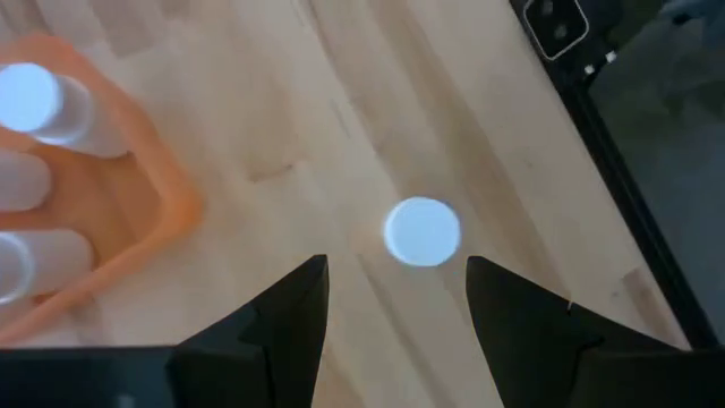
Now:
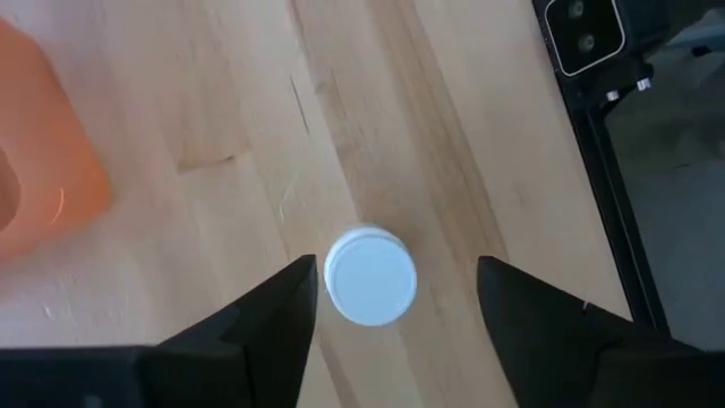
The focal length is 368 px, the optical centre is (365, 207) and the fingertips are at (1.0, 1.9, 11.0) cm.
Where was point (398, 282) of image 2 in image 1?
[444, 230]
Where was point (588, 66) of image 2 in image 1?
[564, 50]
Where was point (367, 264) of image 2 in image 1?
[418, 220]
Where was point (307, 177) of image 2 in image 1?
[353, 173]
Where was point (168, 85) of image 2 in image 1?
[235, 116]
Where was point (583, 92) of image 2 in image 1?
[567, 71]
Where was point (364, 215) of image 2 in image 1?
[404, 195]
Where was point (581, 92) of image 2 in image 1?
[565, 72]
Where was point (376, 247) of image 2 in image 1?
[424, 206]
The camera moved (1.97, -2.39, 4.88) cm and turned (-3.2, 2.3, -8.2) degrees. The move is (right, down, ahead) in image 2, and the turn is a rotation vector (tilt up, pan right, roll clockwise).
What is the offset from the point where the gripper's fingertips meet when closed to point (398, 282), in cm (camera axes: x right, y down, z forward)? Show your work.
Same point in image 1: (444, 230)
Lens distortion: small
Corrected for the turn = (444, 230) rotated by (3.2, -2.3, 8.2) degrees = (426, 219)
Disparity in y = 219 - 282 = -63 px
Pixels from centre = 219 - 207 = 12 px
Depth = (focal length * move down - pixels from centre * move ahead) / disparity = (368 * (-2.39) - 12 * 4.88) / (-63) = (-879.52 - 58.56) / (-63) = -938.08 / (-63) = 14.9 cm
Right of the camera = (x - centre x) * depth / focal length = (398 - 365) * 14.9 / 368 = 1.3 cm
Down from the camera = (y - centre y) * depth / focal length = (282 - 207) * 14.9 / 368 = 3.0 cm
From the fingertips = (right, down, depth) - fingertips = (1.3, 3.0, 14.9) - (1.0, 1.9, 11.0) = (0.3, 1.1, 3.9) cm
Between the fingers? no
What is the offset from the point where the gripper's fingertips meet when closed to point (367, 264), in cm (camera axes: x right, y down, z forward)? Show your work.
Same point in image 1: (418, 220)
Lens distortion: small
Corrected for the turn = (418, 220) rotated by (3.2, -2.3, 8.2) degrees = (402, 206)
Disparity in y = 206 - 264 = -58 px
Pixels from centre = 206 - 207 = -1 px
Depth = (focal length * move down - pixels from centre * move ahead) / disparity = (368 * (-2.39) - (-1) * 4.88) / (-58) = (-879.52 - (-4.88)) / (-58) = -874.64 / (-58) = 15.1 cm
Right of the camera = (x - centre x) * depth / focal length = (367 - 365) * 15.1 / 368 = 0.1 cm
Down from the camera = (y - centre y) * depth / focal length = (264 - 207) * 15.1 / 368 = 2.3 cm
From the fingertips = (right, down, depth) - fingertips = (0.1, 2.3, 15.1) - (1.0, 1.9, 11.0) = (-0.9, 0.4, 4.1) cm
Between the fingers? no
